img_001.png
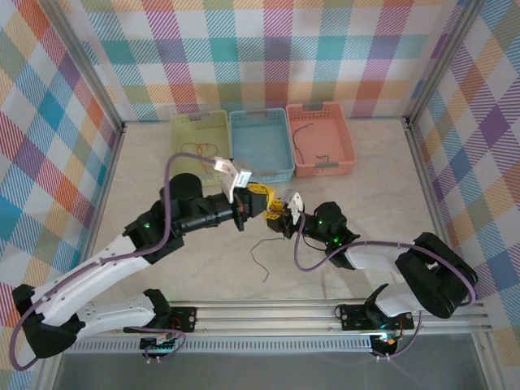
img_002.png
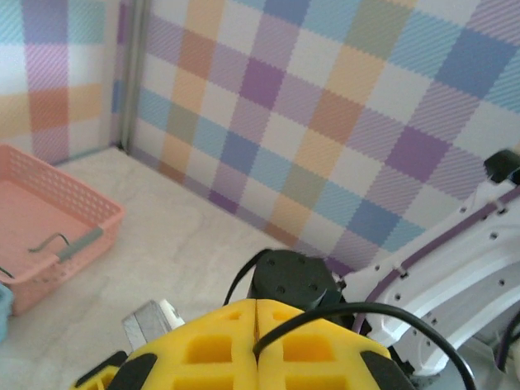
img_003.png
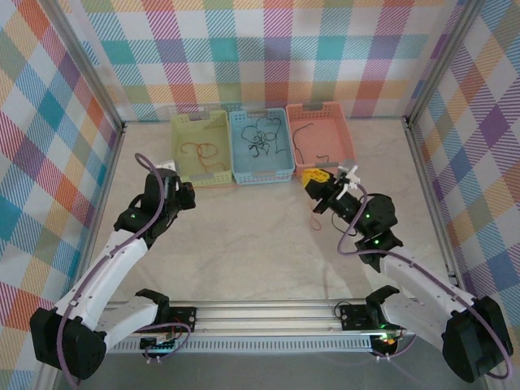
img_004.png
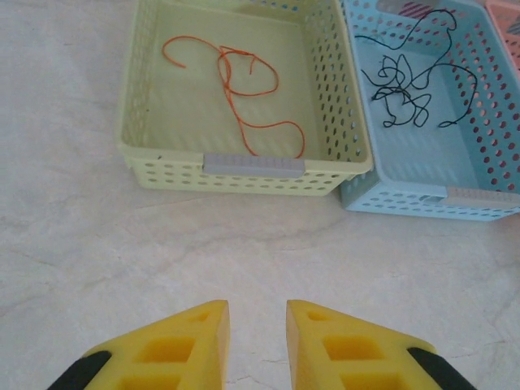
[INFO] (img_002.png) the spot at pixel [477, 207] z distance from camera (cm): 28.7
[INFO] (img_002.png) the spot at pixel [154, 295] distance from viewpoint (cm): 53.2
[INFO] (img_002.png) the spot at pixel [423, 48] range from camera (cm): 56.3
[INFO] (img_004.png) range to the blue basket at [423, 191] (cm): 26.5
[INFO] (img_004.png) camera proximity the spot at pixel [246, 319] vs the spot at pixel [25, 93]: spot at pixel [246, 319]
